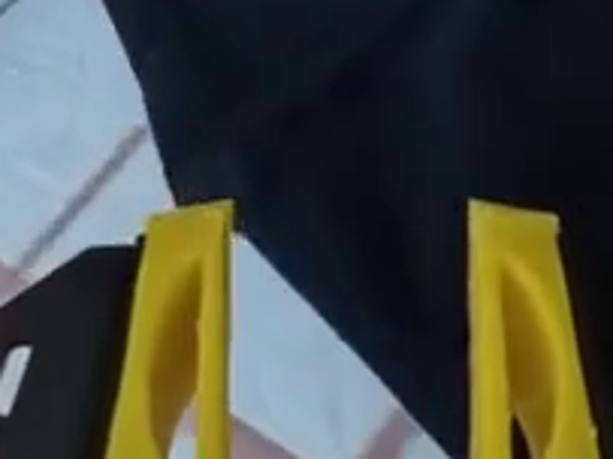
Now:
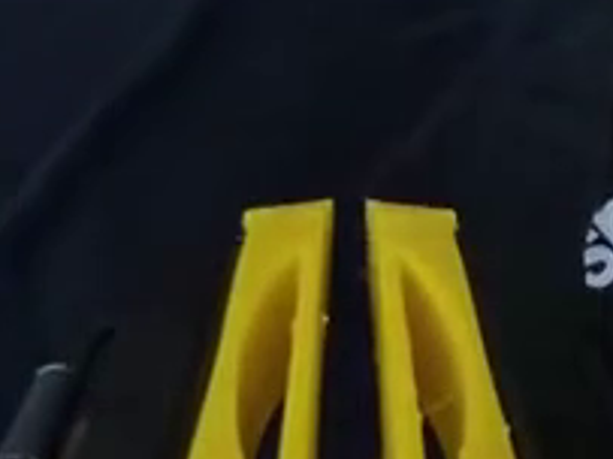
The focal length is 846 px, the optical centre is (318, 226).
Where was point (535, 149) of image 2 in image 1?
out of view
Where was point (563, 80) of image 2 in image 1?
out of view
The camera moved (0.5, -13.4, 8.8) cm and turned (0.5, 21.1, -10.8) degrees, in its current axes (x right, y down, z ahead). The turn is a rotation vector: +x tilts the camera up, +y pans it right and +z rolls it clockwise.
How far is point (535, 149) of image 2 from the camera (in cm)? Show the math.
In image 1: out of view, so can't triangulate
Estimated depth: about 41.0 cm
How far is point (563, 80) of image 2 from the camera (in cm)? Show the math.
In image 1: out of view, so can't triangulate
Estimated depth: about 44.0 cm
